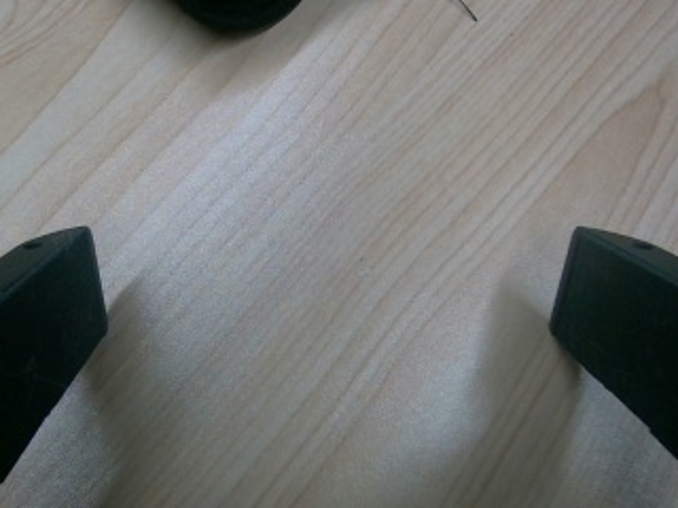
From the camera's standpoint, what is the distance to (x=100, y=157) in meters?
0.106

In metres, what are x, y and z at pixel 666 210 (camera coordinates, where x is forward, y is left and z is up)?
(0.114, -0.076, 0.010)

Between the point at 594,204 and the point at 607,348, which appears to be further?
the point at 594,204

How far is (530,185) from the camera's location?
0.371ft

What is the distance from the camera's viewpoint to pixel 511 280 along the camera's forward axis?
10.3 cm

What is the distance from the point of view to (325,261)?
10.1 cm

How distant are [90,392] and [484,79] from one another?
120 millimetres

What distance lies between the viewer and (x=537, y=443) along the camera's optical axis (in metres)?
0.091

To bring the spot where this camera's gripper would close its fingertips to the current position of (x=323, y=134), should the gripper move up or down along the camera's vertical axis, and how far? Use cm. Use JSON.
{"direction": "up", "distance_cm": 3.2}

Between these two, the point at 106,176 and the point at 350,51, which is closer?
the point at 106,176

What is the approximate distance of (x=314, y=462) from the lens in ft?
0.281

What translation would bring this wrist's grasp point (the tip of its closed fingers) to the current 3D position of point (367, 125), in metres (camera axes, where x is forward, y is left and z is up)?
(0.004, -0.007, 0.034)

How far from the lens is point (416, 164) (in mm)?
113

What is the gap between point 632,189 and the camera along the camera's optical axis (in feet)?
0.379

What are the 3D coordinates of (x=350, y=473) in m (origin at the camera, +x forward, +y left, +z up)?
(0.085, -0.002, -0.041)

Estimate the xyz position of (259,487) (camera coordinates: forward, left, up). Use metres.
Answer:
(0.083, 0.015, -0.043)

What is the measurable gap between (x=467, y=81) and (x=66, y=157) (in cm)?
10.3

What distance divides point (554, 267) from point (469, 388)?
3.4 centimetres

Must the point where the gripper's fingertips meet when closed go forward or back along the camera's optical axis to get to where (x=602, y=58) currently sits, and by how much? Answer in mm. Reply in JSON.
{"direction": "forward", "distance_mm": 20}

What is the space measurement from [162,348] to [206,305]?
0.040ft

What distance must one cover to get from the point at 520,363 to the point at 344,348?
0.117 feet

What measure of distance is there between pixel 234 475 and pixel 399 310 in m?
0.046

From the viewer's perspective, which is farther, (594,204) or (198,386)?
(594,204)

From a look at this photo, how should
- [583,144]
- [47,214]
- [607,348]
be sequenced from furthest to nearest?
[583,144] > [47,214] > [607,348]

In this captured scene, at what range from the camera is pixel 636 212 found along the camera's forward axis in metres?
0.113

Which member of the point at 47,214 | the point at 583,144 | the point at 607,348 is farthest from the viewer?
the point at 583,144

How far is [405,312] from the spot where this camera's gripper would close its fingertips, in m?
0.022
